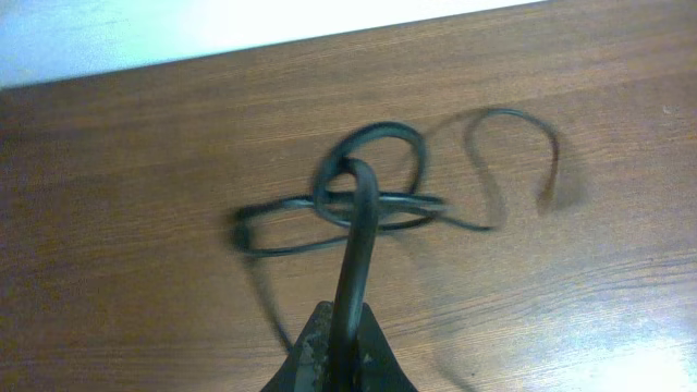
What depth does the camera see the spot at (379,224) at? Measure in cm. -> 45.0 cm
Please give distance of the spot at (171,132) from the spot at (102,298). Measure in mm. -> 227 mm
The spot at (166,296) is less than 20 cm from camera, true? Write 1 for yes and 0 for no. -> 0
